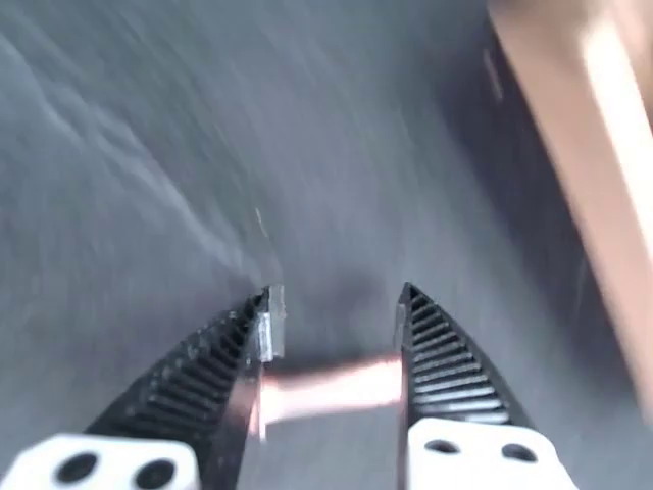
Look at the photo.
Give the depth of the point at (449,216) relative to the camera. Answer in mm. 155 millimetres.
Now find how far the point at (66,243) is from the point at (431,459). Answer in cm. 12.3 centimetres.
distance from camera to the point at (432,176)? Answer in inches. 5.9 inches.
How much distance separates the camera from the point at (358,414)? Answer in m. 0.167 metres.
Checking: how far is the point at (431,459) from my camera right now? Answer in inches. 2.8 inches.
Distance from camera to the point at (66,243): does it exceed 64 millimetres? Yes.
